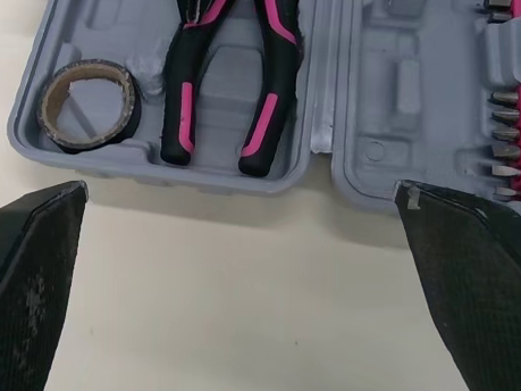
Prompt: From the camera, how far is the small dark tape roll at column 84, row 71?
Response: That's 19.3 cm.

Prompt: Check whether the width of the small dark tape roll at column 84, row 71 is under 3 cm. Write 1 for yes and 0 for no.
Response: 0

